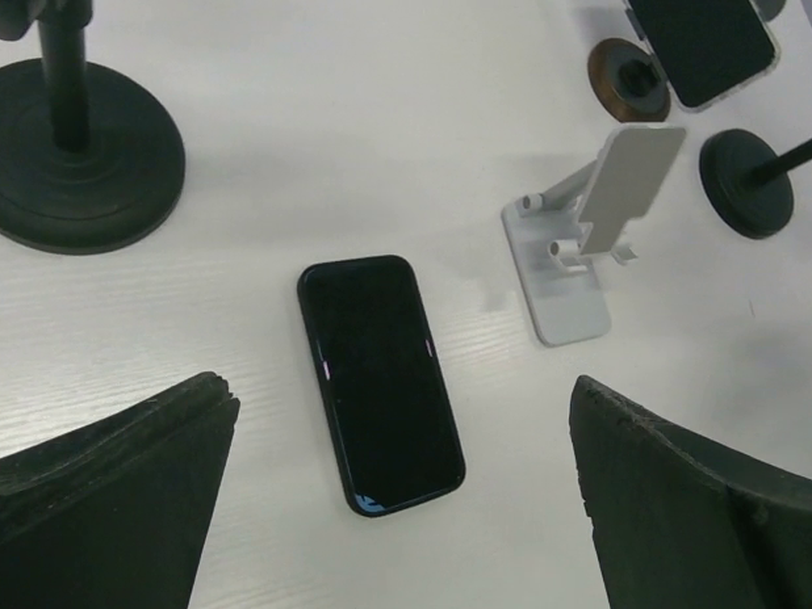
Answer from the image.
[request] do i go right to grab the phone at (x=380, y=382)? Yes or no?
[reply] no
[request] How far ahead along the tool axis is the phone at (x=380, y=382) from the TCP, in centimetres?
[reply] It's 10.4 cm.
